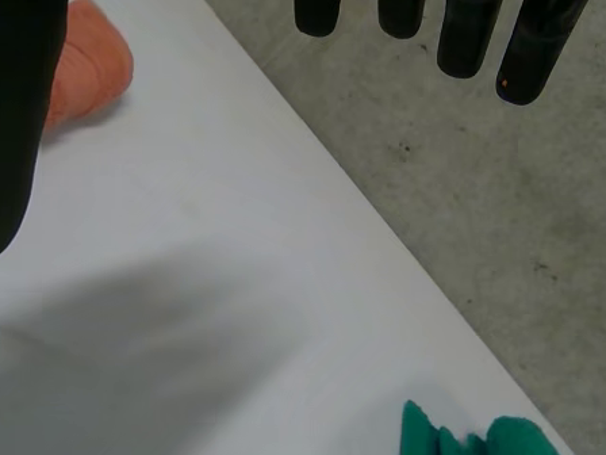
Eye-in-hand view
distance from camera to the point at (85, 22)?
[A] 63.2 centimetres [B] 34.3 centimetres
[B] 34.3 centimetres
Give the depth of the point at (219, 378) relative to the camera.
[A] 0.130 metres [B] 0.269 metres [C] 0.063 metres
[B] 0.269 metres
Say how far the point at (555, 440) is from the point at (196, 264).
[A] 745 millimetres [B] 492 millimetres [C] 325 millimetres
[B] 492 millimetres
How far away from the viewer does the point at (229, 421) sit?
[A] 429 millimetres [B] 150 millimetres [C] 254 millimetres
[C] 254 millimetres
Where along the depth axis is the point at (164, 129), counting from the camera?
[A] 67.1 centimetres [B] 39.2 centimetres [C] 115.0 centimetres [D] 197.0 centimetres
[B] 39.2 centimetres
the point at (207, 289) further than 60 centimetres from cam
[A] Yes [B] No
[B] No
